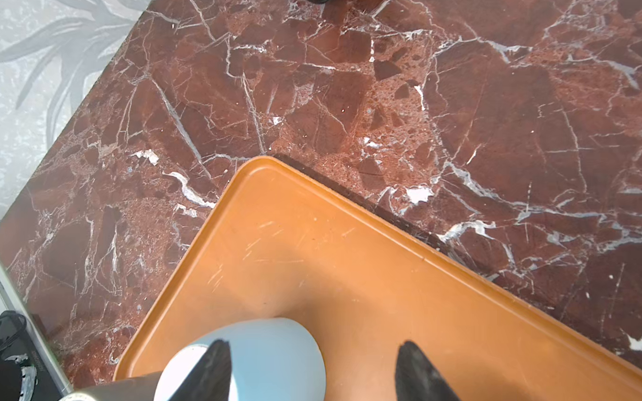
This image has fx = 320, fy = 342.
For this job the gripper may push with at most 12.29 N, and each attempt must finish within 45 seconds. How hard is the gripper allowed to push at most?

The gripper may push with at most 12.29 N.

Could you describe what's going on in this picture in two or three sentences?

An orange tray rests on a reddish-brown surface with white veins, and a smooth pale blue rounded object is at the bottom of the view. Two dark, blurry gripper fingertips reach in from the bottom edge. A pale patterned surface shows in the upper left corner.

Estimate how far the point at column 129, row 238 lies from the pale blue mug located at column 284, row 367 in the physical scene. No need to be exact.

About 11 inches apart.

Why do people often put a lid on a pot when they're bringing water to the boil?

A lid traps heat and steam, so the water boils sooner and uses less energy.

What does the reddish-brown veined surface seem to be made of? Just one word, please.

Marble

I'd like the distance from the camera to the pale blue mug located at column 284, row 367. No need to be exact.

It's roughly 9 inches from the lens.

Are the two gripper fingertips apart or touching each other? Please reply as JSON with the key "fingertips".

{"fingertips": "apart"}

